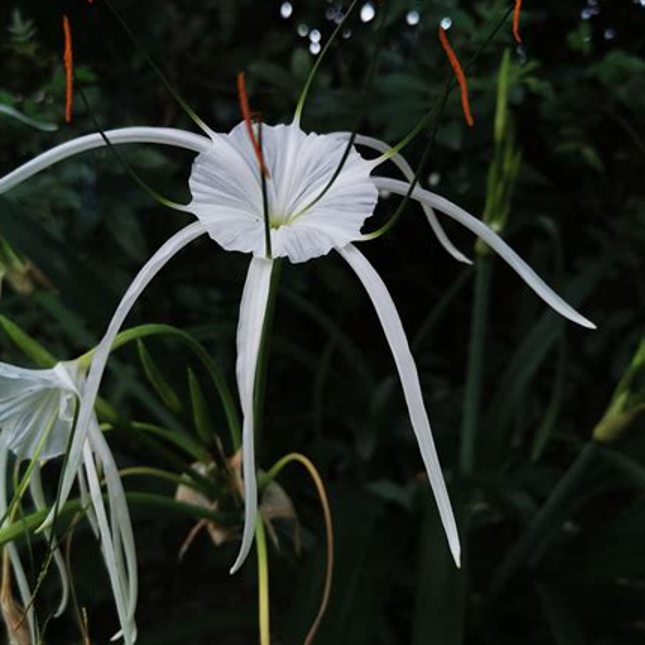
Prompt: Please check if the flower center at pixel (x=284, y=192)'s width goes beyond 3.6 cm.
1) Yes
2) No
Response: 1)

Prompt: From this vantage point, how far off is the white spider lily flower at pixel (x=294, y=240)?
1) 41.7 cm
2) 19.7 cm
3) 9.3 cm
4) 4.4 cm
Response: 1)

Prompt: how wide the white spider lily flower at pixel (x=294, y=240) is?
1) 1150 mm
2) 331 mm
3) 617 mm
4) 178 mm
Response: 4)

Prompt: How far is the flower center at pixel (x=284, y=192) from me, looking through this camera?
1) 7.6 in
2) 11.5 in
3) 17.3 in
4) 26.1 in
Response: 3)

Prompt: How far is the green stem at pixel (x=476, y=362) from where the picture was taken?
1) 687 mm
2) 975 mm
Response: 1)

